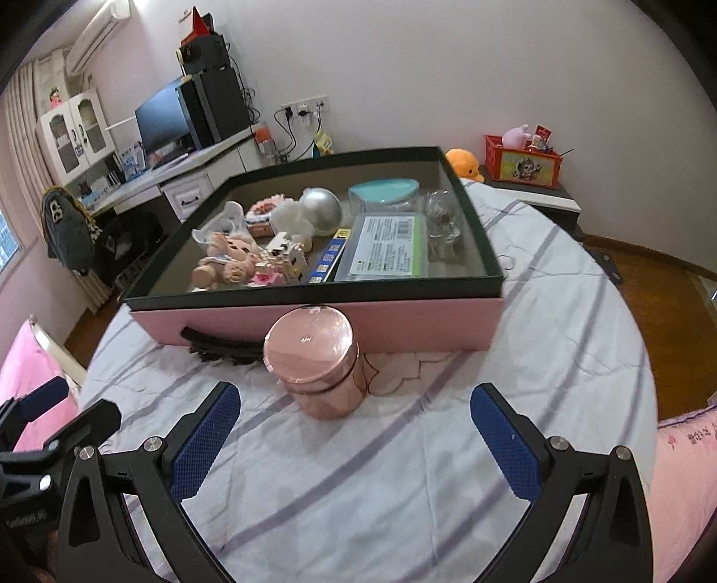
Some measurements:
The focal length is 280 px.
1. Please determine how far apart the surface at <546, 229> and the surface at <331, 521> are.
30.6cm.
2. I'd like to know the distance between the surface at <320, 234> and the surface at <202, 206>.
16.1cm.
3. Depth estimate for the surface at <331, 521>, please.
10.7cm.
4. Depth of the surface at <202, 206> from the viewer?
27.6cm.
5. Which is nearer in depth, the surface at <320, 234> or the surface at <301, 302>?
The surface at <301, 302>.
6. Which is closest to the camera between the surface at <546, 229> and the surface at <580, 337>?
The surface at <580, 337>.
